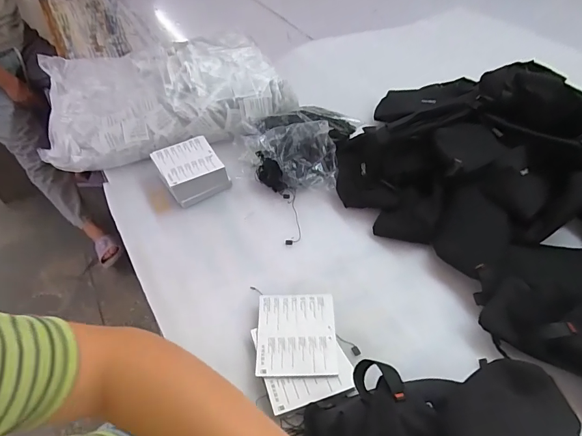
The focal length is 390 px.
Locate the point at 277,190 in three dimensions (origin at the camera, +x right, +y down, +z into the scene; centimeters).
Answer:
(-2.3, -4.5, 63.9)

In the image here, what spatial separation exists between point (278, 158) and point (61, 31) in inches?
34.75

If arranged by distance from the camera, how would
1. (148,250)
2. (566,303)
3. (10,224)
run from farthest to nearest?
(10,224)
(148,250)
(566,303)

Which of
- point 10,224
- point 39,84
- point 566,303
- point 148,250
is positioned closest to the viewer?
point 566,303

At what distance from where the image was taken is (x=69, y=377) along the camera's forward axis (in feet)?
0.82

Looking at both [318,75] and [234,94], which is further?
[318,75]

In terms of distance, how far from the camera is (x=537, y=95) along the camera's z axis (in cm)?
58.8

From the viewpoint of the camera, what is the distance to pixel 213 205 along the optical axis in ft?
2.06

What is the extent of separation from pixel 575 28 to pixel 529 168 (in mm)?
1559

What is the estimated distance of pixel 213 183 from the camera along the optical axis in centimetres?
61.9

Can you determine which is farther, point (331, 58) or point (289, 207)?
point (331, 58)

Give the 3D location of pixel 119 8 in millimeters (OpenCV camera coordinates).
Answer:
(-532, -651, 1209)

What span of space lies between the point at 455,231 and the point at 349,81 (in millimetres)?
754

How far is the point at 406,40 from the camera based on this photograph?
1.06 m

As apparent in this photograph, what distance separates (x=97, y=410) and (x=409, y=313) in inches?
14.15

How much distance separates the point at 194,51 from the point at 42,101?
104.0 cm

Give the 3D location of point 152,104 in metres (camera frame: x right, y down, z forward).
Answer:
(-0.234, -0.192, 0.660)

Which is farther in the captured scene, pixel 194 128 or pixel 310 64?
pixel 310 64

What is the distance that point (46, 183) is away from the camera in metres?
1.44

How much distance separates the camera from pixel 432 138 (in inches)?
22.96

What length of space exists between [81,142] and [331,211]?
0.43 metres

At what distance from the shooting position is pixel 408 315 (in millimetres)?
487

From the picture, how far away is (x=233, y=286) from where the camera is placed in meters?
0.52
